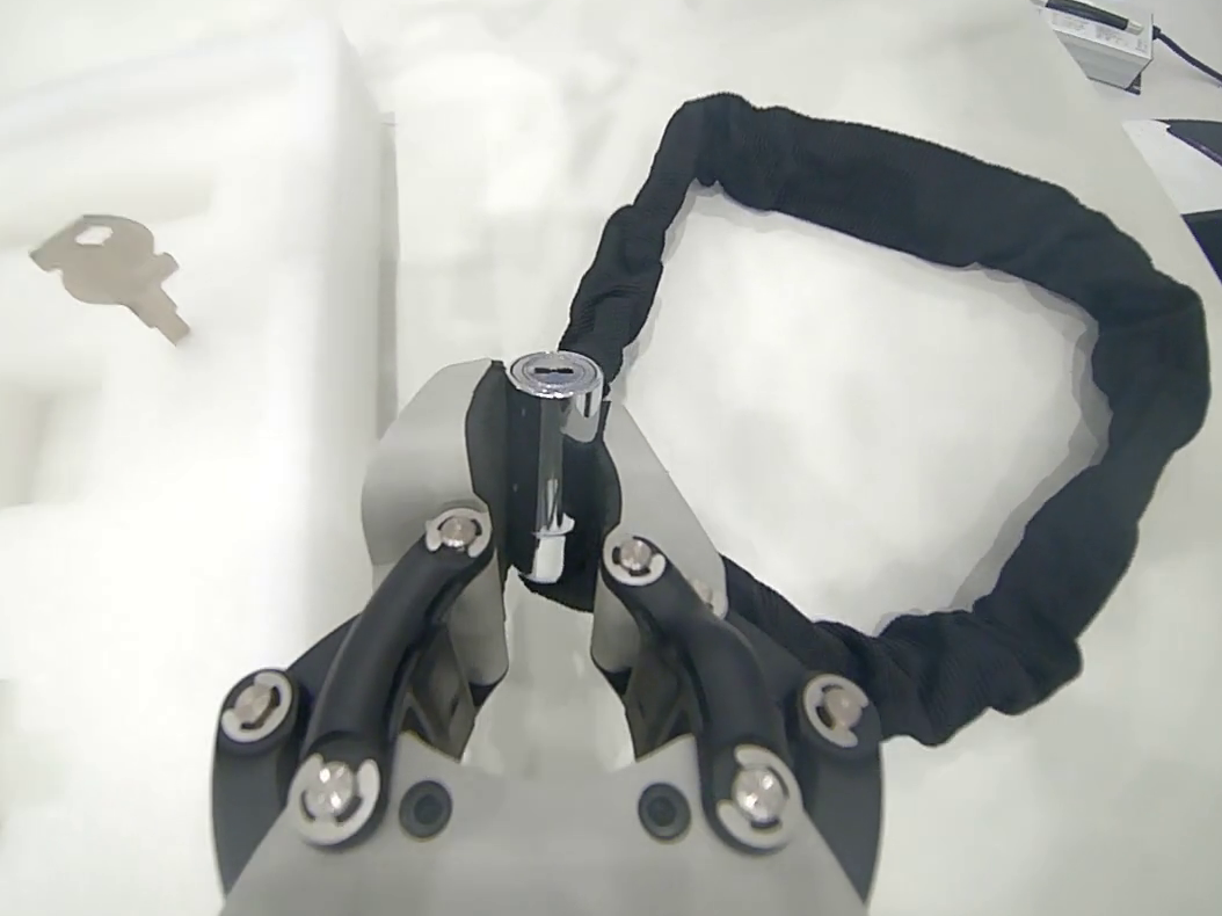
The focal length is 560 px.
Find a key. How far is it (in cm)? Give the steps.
Location: (113, 273)
Edges: (104, 305), (141, 224)
Size in pixels = √((141 − 104)² + (305 − 224)²) = 89 px
Physical size ≈ 2.3 cm
Distance = focal length × physical size ÷ size in pixels = 560 × 2.3 ÷ 89 = 14.5 cm
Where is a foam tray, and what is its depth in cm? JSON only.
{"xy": [226, 561], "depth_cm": 13.8}
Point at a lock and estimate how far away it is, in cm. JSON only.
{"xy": [544, 481], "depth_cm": 10.6}
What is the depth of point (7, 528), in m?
0.150
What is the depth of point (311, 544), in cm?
14.2
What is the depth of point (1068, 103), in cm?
20.9
